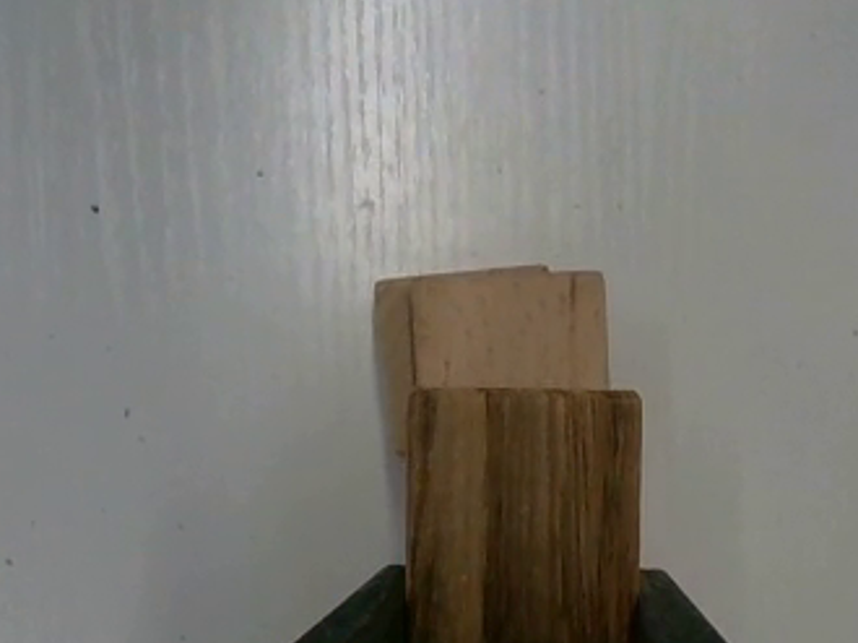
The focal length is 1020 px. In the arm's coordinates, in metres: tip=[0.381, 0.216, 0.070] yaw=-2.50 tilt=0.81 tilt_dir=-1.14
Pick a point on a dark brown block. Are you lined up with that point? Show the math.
Dark brown block: pixel (521, 475)
Spot straight below the gripper: (523, 592)
Error right in the image ≈ -0.003 m
Error up in the image ≈ 0.019 m
Image right, in the arm's axes = (cos(yaw), sin(yaw)) = (cos(-2.50), sin(-2.50)) = (-0.801, -0.598)
Image up, in the arm's axes = (-sin(yaw), cos(yaw)) = (0.598, -0.801)
Move = error right * image right + error up * image up = -0.003 * (-0.801, -0.598) + 0.019 * (0.598, -0.801) = (0.014, -0.013) m
Goal = tip + move = (0.381, 0.216) + (0.014, -0.013) = (0.395, 0.203) m
Distance to move = sqrt(0.014^2 + (-0.013)^2) = 0.019 m
Lined up (within 0.02 m)? 0.019 < 0.02, so yes
